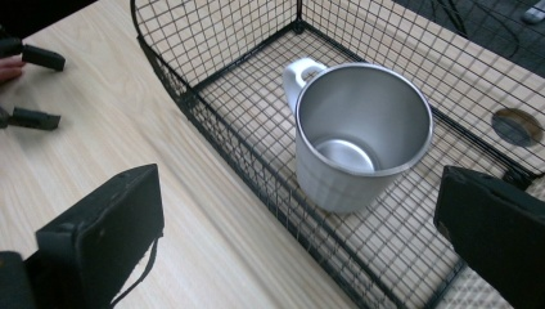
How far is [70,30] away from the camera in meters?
0.409

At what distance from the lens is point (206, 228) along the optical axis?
0.263 metres

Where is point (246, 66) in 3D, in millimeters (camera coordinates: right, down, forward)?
(-33, -111, 353)

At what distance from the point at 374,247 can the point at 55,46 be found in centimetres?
48.4

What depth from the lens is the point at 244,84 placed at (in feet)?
1.114

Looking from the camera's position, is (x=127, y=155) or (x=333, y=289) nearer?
(x=333, y=289)

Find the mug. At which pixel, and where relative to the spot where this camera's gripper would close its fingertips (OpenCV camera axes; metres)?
[360,146], offset (0.075, -0.014, 0.152)

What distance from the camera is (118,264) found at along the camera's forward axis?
0.064 m

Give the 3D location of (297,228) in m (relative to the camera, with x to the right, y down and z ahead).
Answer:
(0.023, 0.067, 0.253)

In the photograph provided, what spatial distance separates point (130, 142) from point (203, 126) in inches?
3.37

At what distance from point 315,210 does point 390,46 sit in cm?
21.5

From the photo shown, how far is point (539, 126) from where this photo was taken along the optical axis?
0.292m

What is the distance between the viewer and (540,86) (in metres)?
0.312

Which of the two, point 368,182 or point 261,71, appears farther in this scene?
point 261,71

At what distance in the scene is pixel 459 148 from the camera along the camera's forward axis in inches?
11.12

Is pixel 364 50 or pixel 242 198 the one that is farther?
pixel 364 50

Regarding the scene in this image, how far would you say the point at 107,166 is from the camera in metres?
0.301

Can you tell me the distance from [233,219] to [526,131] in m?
0.318
